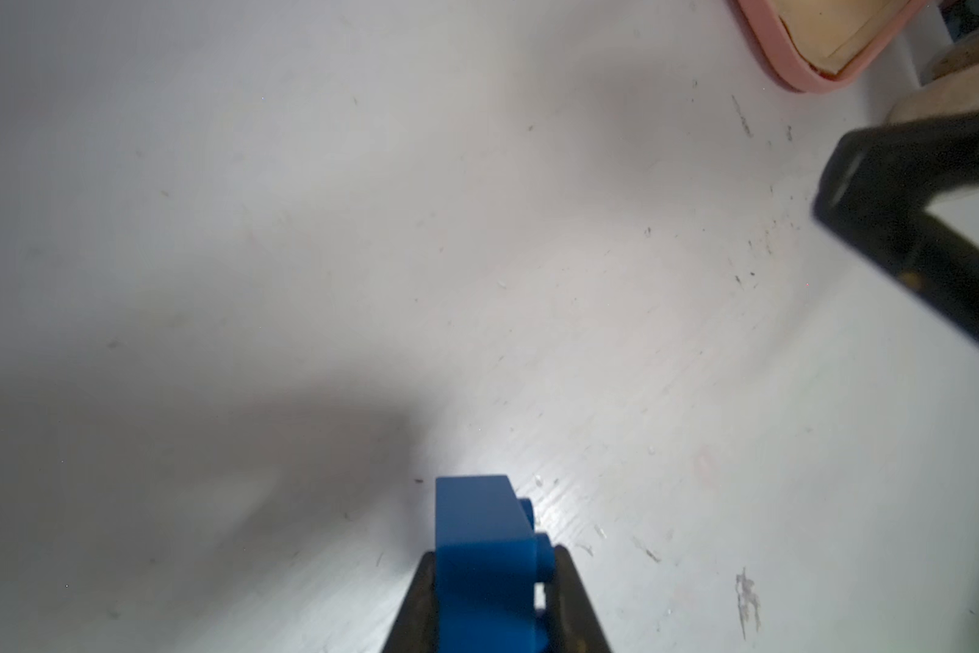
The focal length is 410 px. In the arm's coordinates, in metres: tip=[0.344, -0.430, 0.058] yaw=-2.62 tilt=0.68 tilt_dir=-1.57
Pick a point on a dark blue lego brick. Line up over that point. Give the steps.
Dark blue lego brick: at (481, 584)
Where the gripper would land: (484, 566)
Offset right in the image ≈ -0.006 m
Offset up in the image ≈ 0.003 m
Image right, in the arm's axes = (cos(yaw), sin(yaw)) = (cos(-2.62), sin(-2.62)) = (-0.867, -0.498)
Image up, in the arm's axes = (-sin(yaw), cos(yaw)) = (0.498, -0.867)
Move = offset right × image right + offset up × image up = -0.006 × (-0.867, -0.498) + 0.003 × (0.498, -0.867) = (0.007, 0.000) m
Goal = tip + move = (0.344, -0.430) + (0.007, 0.000) = (0.351, -0.430) m
Length of the move = √(0.007² + 0.000²) = 0.007 m
Already lined up (within 0.02 m)? 0.007 < 0.02, so yes
